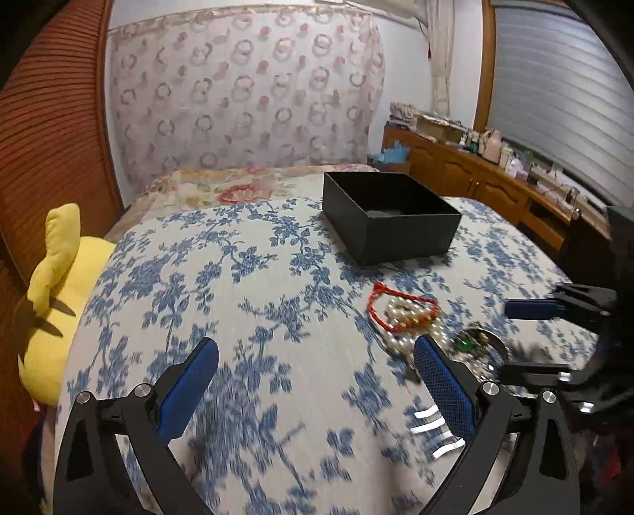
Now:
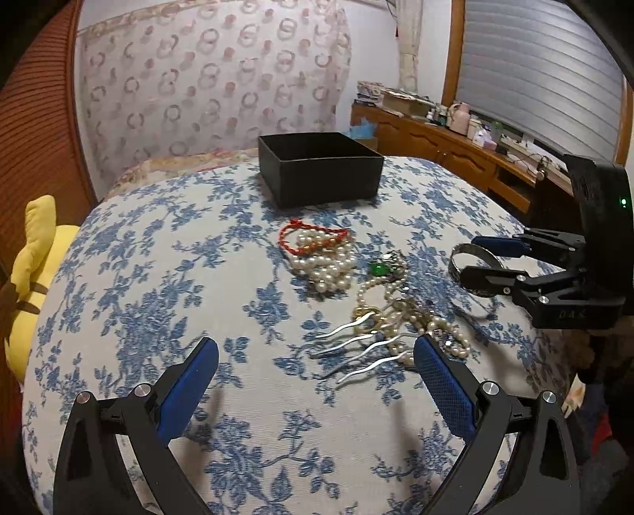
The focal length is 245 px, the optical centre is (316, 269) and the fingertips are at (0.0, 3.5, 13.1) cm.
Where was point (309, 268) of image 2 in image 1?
[408, 350]
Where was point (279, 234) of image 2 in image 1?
[366, 302]
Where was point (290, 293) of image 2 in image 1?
[388, 377]
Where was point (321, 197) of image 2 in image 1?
[399, 253]
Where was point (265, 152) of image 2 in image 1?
[335, 192]
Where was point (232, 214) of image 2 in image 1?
[305, 267]
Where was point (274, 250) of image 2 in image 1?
[363, 322]
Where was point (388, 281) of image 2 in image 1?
[472, 358]
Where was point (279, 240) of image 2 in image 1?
[367, 309]
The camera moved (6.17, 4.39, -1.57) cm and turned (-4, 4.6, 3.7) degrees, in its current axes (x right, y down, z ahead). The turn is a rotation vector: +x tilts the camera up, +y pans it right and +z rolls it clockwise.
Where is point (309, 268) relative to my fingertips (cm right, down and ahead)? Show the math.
Match in image 1: (408, 350)
Lens distortion: too large to triangulate
Estimated depth ≈ 18.7 cm
Right of the camera = (x − centre x) × depth / focal length = (309 − 316) × 18.7 / 245 = -0.5 cm
Down from the camera = (y − centre y) × depth / focal length = (268 − 269) × 18.7 / 245 = -0.1 cm
From the fingertips = (right, down, depth) − fingertips = (-0.5, -0.1, 18.7) − (0.0, 3.5, 13.1) = (-0.5, -3.6, 5.6) cm
Between the fingers? no
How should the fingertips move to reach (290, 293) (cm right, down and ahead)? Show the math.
Match in image 1: (388, 377)
Lens distortion: too large to triangulate
Estimated depth ≈ 17.8 cm
Right of the camera = (x − centre x) × depth / focal length = (290 − 316) × 17.8 / 245 = -1.9 cm
Down from the camera = (y − centre y) × depth / focal length = (293 − 269) × 17.8 / 245 = 1.7 cm
From the fingertips = (right, down, depth) − fingertips = (-1.9, 1.7, 17.8) − (0.0, 3.5, 13.1) = (-1.9, -1.8, 4.7) cm
Between the fingers? no
